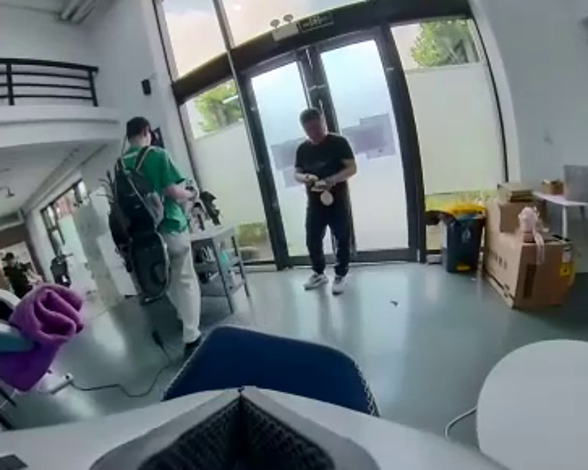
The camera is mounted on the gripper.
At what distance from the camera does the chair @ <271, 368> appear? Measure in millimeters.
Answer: 350 mm
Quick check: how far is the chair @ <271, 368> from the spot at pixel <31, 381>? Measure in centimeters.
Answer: 33.8 cm
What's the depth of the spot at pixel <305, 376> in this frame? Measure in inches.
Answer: 12.7 in
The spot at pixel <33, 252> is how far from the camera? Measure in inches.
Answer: 149.8 in
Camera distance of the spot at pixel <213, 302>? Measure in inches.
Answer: 93.5 in
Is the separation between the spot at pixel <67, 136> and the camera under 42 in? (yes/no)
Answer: No
